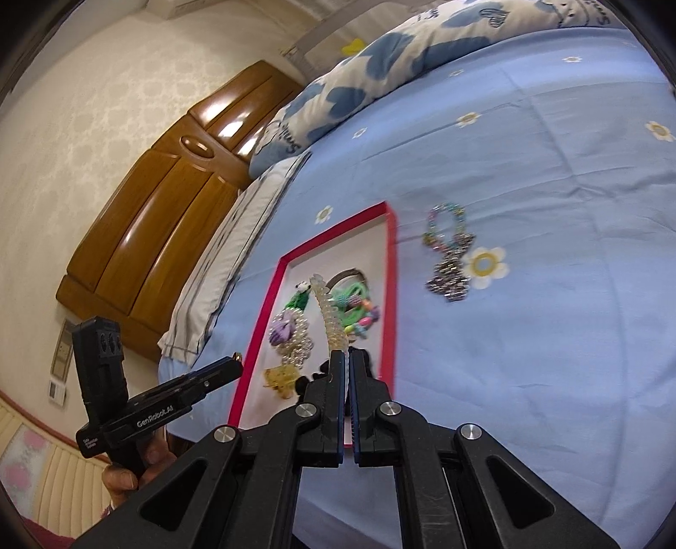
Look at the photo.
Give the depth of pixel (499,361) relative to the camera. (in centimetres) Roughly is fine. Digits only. 15
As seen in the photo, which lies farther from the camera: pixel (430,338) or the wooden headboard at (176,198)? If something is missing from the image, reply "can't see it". wooden headboard at (176,198)
